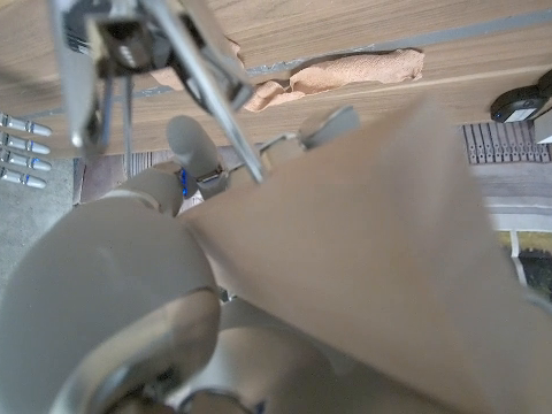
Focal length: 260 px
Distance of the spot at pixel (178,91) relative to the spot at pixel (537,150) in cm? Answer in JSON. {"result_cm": 67.7}
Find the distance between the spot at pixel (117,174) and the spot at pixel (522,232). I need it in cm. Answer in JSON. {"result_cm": 101.7}
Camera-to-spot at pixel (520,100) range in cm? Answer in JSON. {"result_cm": 43.1}
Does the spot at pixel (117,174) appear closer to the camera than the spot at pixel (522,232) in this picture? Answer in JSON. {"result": false}
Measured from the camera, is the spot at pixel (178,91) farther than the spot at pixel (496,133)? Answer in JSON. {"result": false}
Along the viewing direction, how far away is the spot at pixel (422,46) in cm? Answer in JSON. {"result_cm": 34.2}
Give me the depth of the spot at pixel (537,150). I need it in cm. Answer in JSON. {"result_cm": 53.4}
